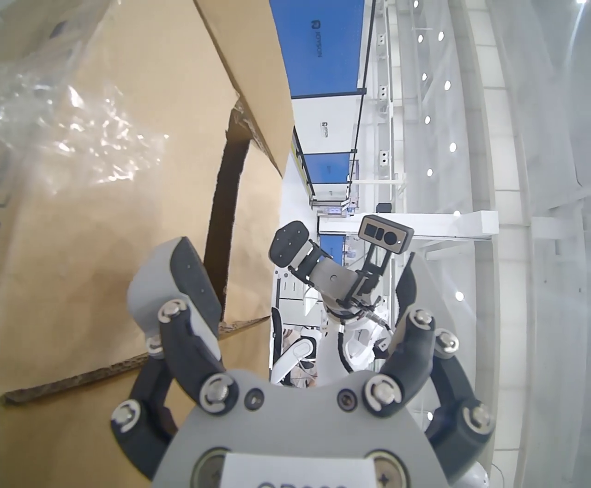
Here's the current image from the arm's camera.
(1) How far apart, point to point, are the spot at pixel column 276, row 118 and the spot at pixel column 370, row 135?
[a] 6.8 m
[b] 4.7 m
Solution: a
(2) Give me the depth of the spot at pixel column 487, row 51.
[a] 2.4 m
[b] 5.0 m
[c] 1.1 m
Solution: b
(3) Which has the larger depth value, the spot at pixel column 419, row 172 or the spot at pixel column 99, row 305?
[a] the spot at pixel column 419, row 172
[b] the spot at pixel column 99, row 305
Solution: a
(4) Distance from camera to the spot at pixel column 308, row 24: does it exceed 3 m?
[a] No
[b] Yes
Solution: a
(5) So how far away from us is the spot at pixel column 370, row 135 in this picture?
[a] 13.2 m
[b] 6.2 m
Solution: b
